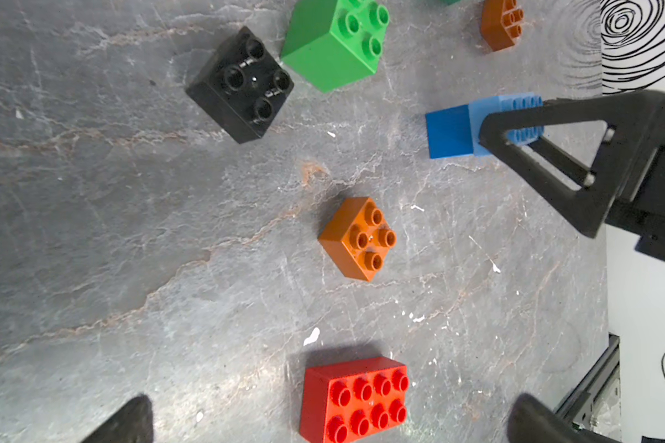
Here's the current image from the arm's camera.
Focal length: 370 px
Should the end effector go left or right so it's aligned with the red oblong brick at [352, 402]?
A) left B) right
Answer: B) right
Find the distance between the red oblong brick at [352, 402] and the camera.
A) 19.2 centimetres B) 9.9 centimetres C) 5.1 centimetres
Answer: A) 19.2 centimetres
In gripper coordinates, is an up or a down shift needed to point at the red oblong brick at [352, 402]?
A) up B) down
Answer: B) down
